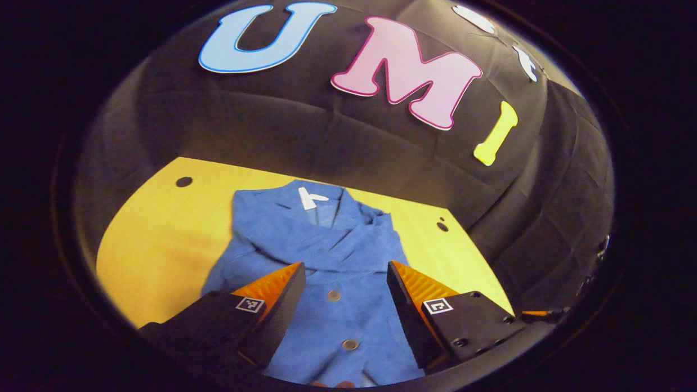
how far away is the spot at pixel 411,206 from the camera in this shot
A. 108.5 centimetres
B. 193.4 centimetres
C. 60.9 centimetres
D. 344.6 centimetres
C
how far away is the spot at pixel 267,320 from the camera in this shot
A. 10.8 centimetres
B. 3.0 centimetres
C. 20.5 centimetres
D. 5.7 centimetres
D
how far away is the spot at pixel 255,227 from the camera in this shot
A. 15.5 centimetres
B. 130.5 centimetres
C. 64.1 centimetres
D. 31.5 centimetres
D
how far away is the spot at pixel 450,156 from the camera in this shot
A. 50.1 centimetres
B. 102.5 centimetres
A
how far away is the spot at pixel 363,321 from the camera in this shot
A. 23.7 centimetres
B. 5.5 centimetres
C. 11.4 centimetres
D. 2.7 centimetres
A
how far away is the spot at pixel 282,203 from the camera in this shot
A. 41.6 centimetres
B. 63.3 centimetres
A
